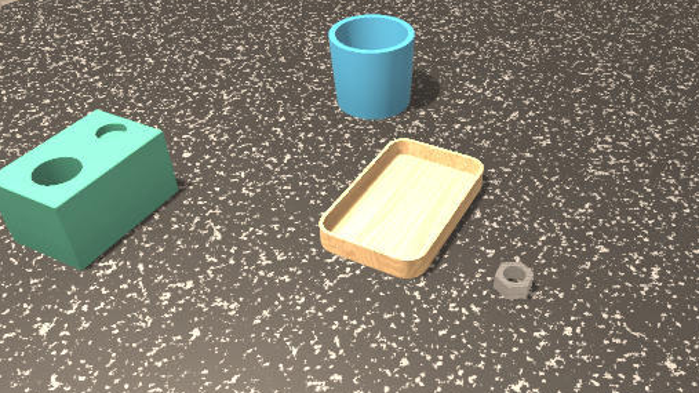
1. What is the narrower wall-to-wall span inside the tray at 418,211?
approx. 2.6 inches
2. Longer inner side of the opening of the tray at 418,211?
approx. 4.1 inches
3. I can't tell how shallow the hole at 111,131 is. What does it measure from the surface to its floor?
approx. 0.2 inches
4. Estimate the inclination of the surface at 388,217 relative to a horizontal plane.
approx. 0°
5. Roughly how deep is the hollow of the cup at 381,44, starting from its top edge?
approx. 2.1 inches
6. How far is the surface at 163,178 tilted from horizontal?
approx. 90°
